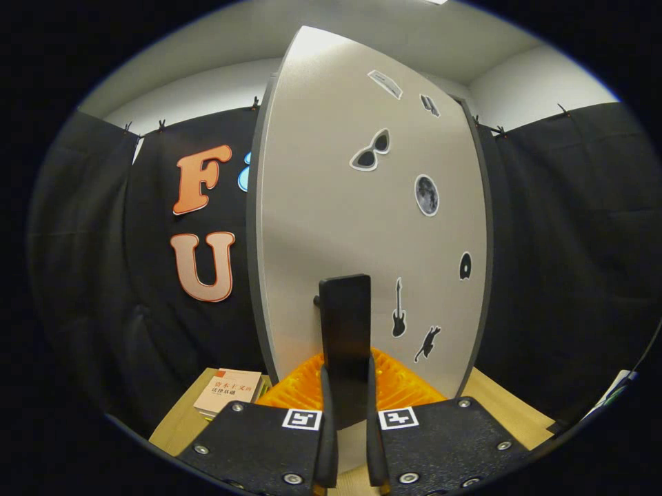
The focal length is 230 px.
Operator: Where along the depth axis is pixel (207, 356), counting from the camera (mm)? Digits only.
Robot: 702
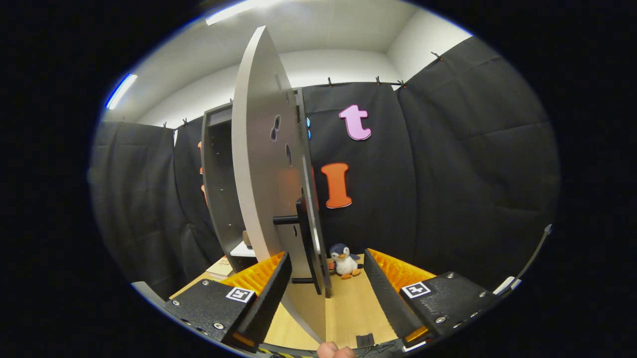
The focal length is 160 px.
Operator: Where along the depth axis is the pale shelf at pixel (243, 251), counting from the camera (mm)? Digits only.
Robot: 494
